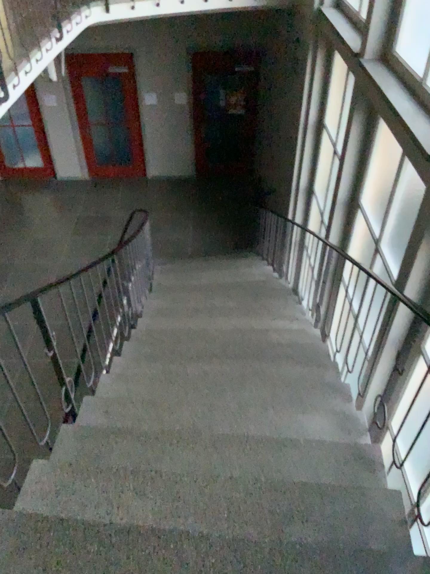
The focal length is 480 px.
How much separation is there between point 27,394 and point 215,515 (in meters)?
0.98

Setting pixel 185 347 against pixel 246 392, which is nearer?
pixel 246 392

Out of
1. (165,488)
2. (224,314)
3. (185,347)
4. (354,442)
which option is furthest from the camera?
(224,314)

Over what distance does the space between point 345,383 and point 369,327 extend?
2.87 feet

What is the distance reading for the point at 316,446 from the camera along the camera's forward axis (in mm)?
2387

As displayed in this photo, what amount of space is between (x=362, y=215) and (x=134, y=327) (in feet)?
7.12

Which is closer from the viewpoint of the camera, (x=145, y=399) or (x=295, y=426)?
(x=295, y=426)

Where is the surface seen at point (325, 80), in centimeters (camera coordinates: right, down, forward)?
(113, -204, 488)

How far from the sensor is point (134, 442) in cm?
236

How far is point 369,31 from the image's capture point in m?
3.56

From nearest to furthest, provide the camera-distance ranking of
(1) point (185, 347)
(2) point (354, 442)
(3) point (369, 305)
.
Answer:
1. (2) point (354, 442)
2. (1) point (185, 347)
3. (3) point (369, 305)

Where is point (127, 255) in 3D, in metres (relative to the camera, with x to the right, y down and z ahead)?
(-0.76, -0.22, 4.22)

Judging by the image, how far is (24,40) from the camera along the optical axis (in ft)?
12.6

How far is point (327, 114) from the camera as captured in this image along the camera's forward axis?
481cm

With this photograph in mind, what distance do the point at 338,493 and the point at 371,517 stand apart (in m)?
0.16

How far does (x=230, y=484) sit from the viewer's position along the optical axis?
207 cm

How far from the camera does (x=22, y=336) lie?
6.86 feet

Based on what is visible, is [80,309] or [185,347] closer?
[80,309]

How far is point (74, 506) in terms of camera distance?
1913 millimetres

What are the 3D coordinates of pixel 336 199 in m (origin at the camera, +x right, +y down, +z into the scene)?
(1.12, -0.75, 4.40)

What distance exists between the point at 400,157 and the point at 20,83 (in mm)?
2814

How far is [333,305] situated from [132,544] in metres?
3.40

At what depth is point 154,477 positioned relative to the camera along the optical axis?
2090 millimetres
